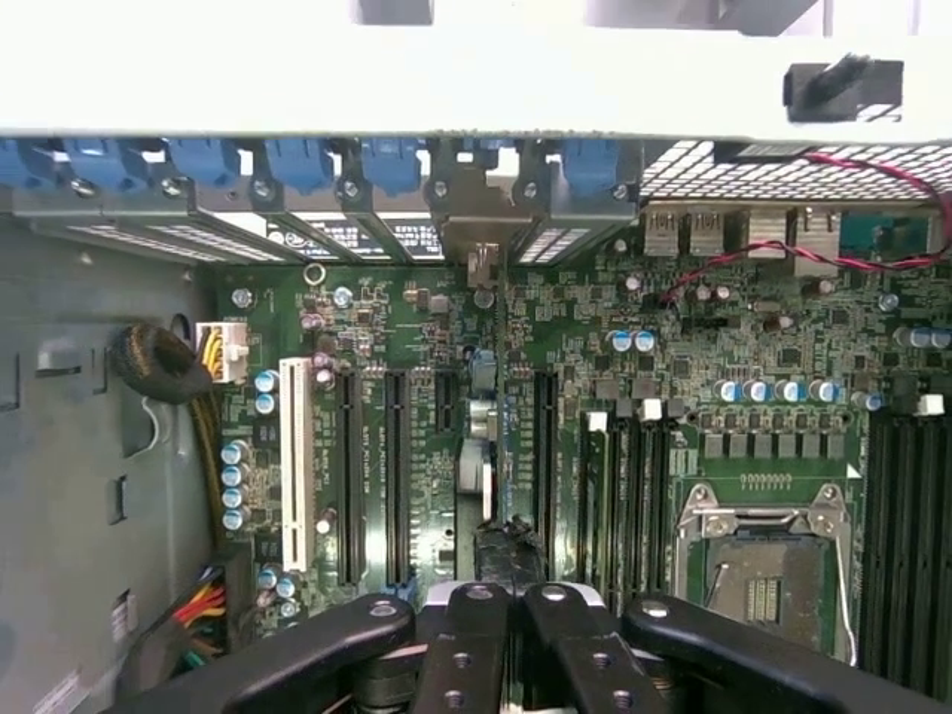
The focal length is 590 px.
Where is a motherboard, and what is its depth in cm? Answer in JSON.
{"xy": [670, 442], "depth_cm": 24.5}
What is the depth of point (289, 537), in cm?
23.6
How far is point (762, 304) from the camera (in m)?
0.24
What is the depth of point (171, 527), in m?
0.22
